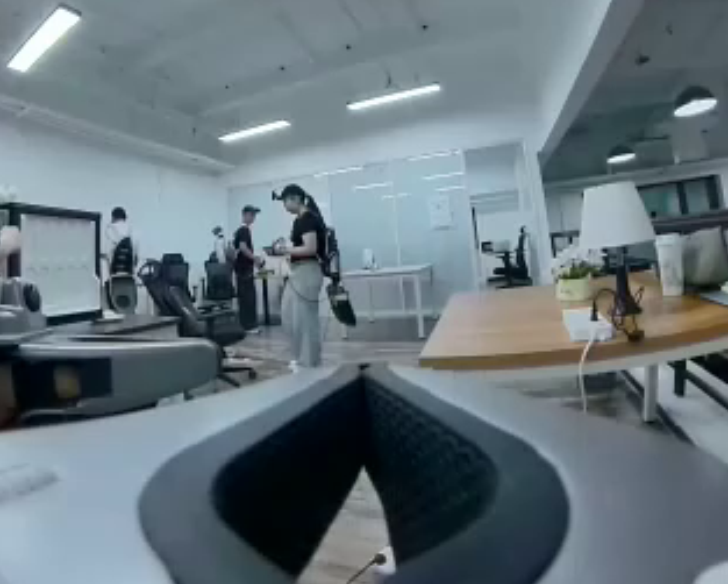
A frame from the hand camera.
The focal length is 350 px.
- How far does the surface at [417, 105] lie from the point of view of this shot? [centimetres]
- 462.6cm
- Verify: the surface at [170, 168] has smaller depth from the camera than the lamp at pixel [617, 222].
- no
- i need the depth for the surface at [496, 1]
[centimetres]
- 287.7cm
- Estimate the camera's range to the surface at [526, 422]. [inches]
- 3.1in
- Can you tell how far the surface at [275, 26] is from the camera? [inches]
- 128.0in
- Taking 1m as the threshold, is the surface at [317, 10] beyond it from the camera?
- yes
